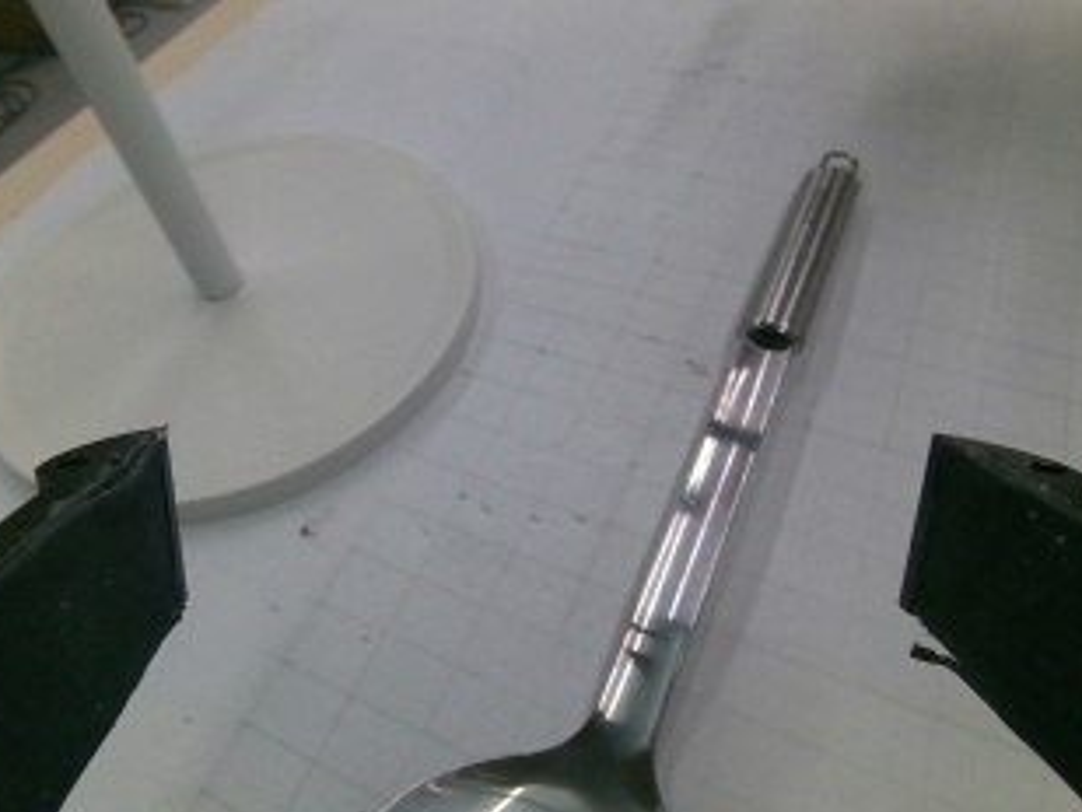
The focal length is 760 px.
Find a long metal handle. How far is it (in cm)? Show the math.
Position in the image: (716, 474)
Edge pixels: (695, 437), (754, 459)
Apparent size = √((754 − 695)² + (459 − 437)²) = 63 px
Physical size ≈ 2.0 cm
Depth = focal length × physical size ÷ apparent size = 760 × 2.0 ÷ 63 = 24.1 cm
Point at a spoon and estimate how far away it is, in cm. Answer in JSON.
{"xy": [565, 792], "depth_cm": 19.0}
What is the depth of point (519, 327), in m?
0.292
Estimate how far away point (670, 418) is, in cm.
25.9
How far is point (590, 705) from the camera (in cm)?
20.6
